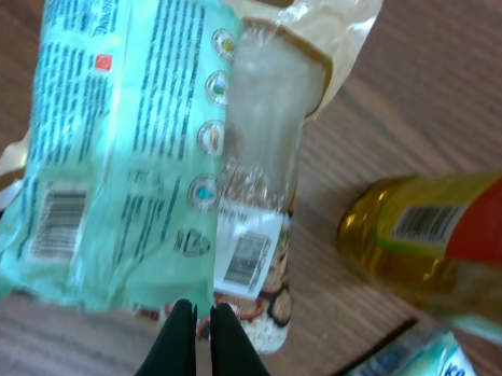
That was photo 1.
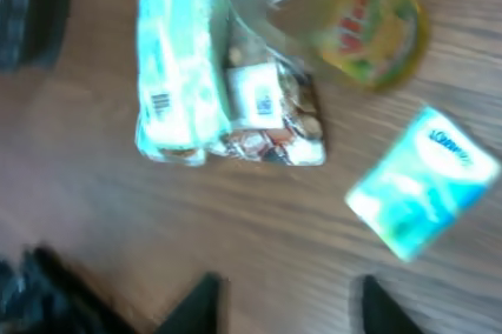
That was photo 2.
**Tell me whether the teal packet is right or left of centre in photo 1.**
left

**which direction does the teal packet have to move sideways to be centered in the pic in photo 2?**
left

